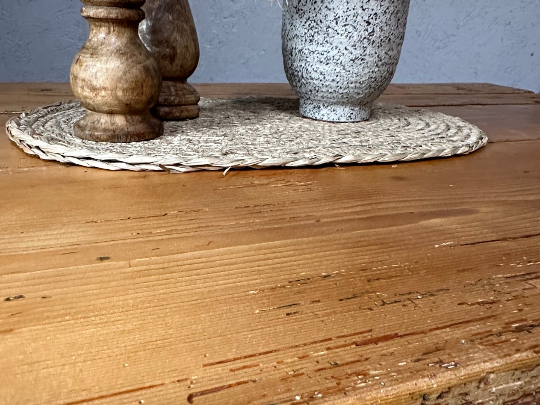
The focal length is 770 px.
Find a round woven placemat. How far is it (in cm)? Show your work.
Location: (250, 136)
Endpoints: (13, 140), (484, 136)
Span in pixels = sqrt((484 - 13)^2 + (140 - 136)^2) = 471 px
Physical span ≈ 40.4 cm
Depth = focal length * physical span / span in pixels = 770 * 40.4 / 471 = 66.0 cm
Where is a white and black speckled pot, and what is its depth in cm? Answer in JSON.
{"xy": [342, 42], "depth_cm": 68.7}
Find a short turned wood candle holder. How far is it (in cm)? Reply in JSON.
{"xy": [113, 33], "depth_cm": 58.6}
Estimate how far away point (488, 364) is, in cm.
37.5
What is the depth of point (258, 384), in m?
0.36
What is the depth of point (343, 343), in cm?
38.0
